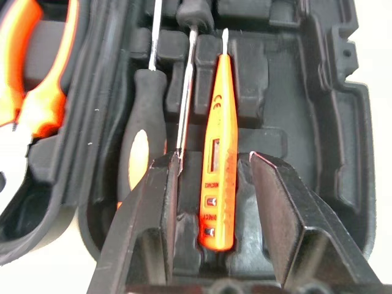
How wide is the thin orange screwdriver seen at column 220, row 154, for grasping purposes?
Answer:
17 mm
